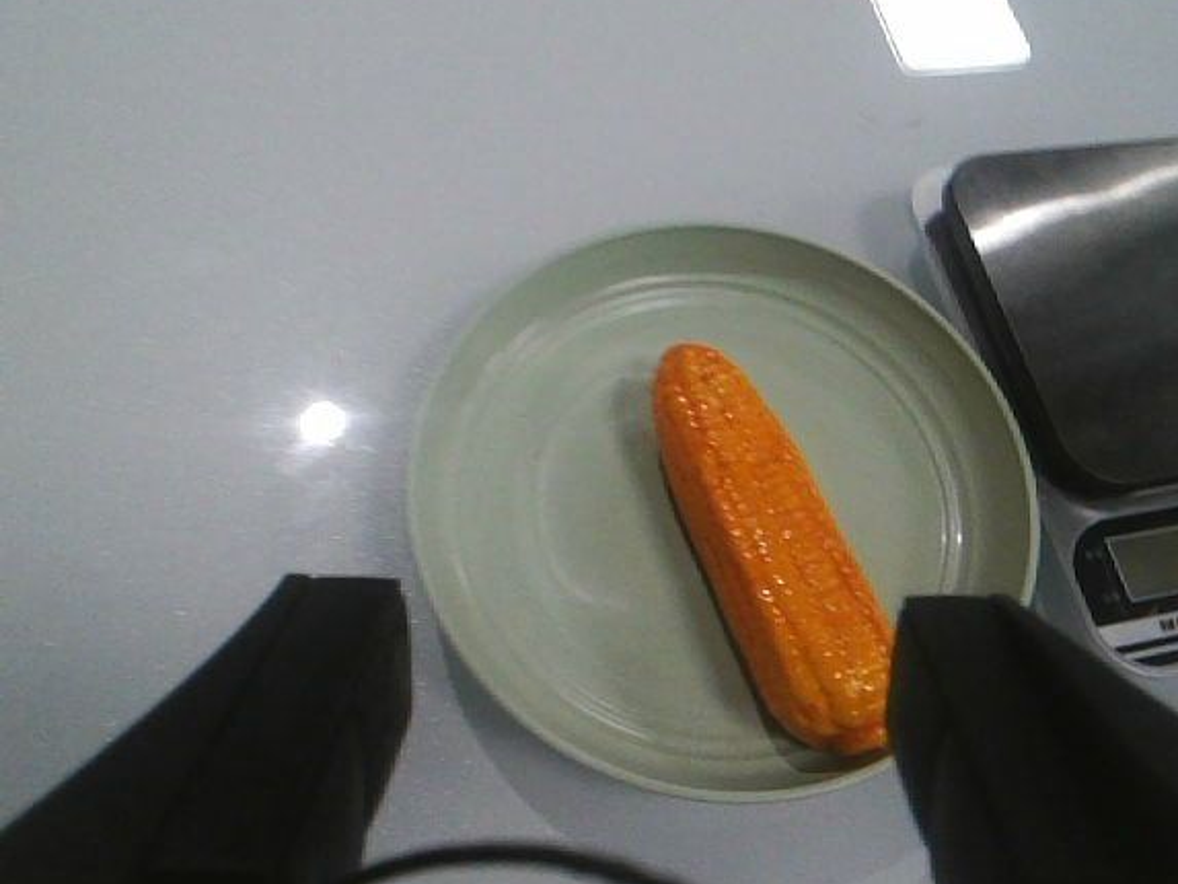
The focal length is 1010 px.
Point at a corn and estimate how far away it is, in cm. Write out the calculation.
Location: (765, 537)
Endpoints: (682, 345), (866, 753)
Size in the image = sqrt((866 - 682)**2 + (753 - 345)**2) = 448 px
Physical size ~ 13.3 cm
Depth = focal length * physical size / size in the image = 1010 * 13.3 / 448 = 30.0 cm
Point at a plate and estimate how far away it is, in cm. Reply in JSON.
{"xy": [537, 506], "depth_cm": 32.2}
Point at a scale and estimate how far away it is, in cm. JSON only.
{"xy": [1152, 364], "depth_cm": 34.3}
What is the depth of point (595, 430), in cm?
33.9
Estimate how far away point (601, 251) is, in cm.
35.4
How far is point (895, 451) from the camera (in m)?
0.35
